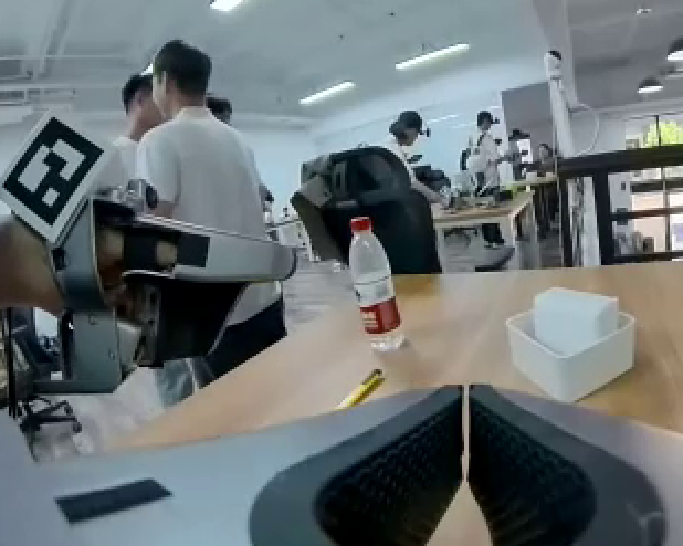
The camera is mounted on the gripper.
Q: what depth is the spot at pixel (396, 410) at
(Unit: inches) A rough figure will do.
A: That's 4 inches.
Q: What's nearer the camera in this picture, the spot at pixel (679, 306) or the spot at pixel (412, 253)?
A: Should be the spot at pixel (679, 306).
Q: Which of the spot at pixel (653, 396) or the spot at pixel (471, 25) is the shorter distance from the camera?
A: The spot at pixel (653, 396) sits closer.
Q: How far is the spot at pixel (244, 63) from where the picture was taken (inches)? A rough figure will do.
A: Close to 208 inches.
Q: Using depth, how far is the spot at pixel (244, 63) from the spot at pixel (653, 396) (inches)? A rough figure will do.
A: It's about 257 inches.
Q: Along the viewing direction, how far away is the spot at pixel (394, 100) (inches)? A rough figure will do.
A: The depth is 218 inches.
